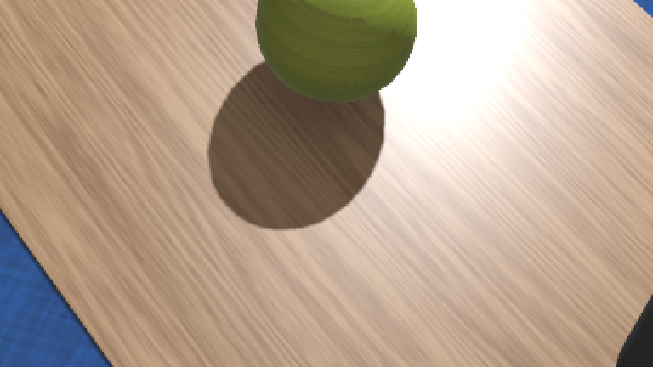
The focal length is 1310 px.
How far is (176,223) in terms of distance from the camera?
0.556 metres

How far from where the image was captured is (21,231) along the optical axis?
1.780 feet

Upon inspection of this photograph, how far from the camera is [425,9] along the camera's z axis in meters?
0.661

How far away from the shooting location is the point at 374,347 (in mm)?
532
